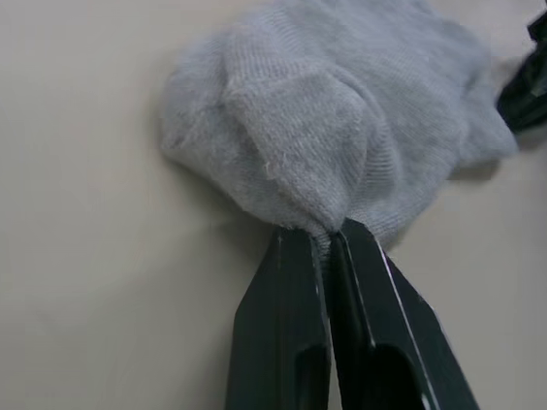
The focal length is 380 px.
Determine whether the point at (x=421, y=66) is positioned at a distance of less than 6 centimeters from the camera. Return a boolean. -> False
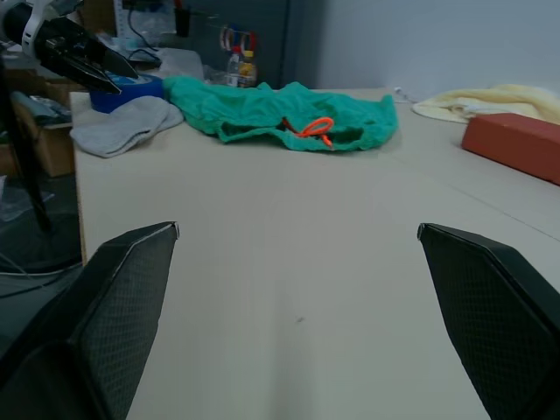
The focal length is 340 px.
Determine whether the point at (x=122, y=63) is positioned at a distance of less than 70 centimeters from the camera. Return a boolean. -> True
